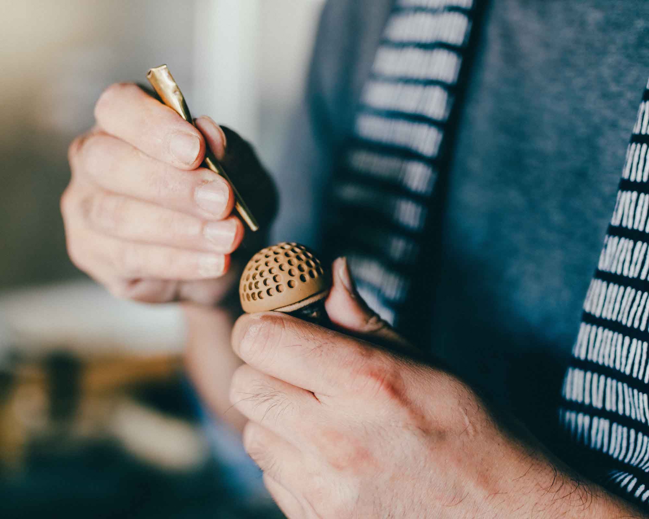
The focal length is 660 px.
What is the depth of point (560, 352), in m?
0.32
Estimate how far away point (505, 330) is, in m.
0.34
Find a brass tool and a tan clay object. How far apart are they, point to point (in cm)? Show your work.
Brass tool: pixel (183, 110), depth ≈ 24.7 cm
Tan clay object: pixel (283, 279), depth ≈ 24.0 cm
Gap across the image ≈ 7.3 cm
Depth gap = 24.7 − 24.0 = 0.7 cm
Total distance = √(gap across the image² + depth gap²) = √(7.3² + 0.7²) = 7.3 cm
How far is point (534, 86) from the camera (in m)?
0.34
